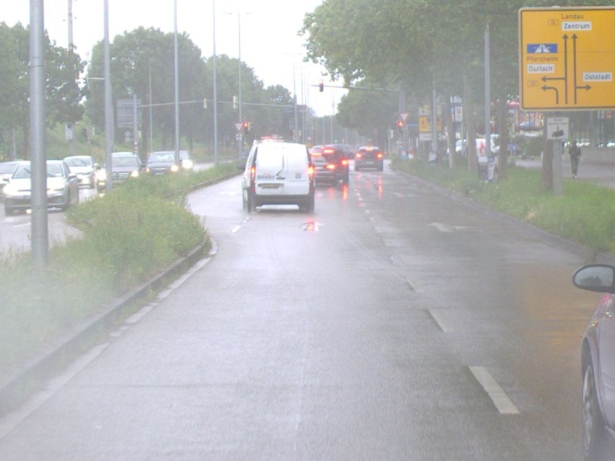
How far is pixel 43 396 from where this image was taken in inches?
523

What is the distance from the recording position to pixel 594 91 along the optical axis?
5481 cm

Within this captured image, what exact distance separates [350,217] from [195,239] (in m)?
25.5

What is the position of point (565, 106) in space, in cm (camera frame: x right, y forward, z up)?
(744, 6106, 356)

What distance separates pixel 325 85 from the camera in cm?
5529

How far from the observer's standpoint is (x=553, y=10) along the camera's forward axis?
5477cm

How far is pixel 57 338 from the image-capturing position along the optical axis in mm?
15507

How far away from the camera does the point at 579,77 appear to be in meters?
54.8

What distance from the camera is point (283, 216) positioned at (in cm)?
5547

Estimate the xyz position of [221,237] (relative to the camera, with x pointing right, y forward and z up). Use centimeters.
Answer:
(-135, 3332, -10)

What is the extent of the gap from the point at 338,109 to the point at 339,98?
290mm

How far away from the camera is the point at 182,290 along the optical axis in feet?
76.5

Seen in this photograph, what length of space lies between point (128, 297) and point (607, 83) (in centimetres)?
3627

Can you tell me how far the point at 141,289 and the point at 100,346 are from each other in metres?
4.54

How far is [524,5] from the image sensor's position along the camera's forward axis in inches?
2438

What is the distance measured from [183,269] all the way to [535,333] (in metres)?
31.1

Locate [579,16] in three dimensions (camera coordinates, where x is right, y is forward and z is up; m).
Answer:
(7.04, 54.78, 5.50)

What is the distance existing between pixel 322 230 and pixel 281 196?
1393 mm
